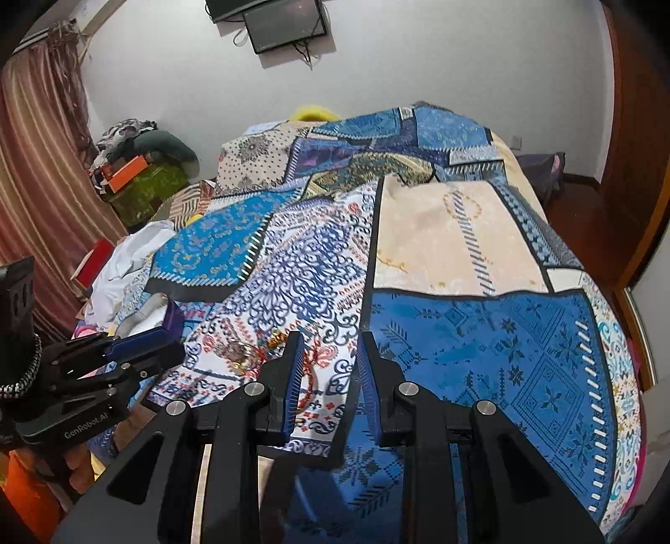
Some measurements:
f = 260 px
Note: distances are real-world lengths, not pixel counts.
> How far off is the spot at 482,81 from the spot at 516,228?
Straight line: 137.5 cm.
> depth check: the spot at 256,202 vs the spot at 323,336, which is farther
That's the spot at 256,202.
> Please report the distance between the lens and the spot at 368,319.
Approximately 17.9 cm.
